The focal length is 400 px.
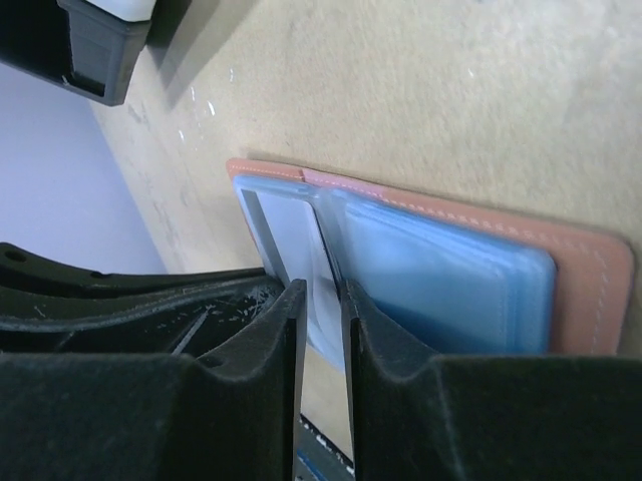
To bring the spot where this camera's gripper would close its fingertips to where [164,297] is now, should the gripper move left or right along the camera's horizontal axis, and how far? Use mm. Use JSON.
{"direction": "left", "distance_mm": 68}

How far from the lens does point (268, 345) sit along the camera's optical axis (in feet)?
0.28

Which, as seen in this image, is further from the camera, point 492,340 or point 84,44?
point 84,44

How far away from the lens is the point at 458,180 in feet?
0.30

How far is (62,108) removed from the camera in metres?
0.57

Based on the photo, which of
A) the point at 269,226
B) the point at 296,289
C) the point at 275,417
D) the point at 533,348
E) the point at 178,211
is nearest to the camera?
the point at 275,417

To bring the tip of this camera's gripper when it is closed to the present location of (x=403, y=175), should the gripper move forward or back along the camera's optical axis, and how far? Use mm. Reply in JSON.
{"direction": "back", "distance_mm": 45}

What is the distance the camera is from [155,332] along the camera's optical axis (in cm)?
16.5

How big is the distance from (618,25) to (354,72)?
0.198ft

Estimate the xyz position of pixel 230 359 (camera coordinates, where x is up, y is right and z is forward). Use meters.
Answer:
(-0.022, -0.019, 0.076)

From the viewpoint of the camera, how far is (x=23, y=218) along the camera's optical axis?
56.6 cm

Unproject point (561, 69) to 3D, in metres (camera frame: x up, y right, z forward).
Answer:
(0.029, 0.039, 0.064)

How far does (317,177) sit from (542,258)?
0.08 m

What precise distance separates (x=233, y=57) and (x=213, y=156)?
3.01 inches

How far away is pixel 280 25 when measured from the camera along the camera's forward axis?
0.12 metres

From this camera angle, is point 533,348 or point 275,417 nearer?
point 275,417

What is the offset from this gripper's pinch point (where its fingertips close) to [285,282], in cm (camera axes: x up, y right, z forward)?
(-0.1, -1.9, 3.5)

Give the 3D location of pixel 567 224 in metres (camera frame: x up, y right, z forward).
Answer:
(0.004, 0.046, 0.074)

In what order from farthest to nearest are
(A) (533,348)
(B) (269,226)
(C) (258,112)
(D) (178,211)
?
(D) (178,211)
(B) (269,226)
(C) (258,112)
(A) (533,348)

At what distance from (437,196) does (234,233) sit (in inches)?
6.91

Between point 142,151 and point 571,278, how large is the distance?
39.6cm

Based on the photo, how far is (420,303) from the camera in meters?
0.11

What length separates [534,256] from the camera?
0.08m

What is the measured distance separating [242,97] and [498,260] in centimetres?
12.4

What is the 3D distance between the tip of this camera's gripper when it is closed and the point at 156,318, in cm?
7.3

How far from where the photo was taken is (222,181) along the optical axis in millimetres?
228
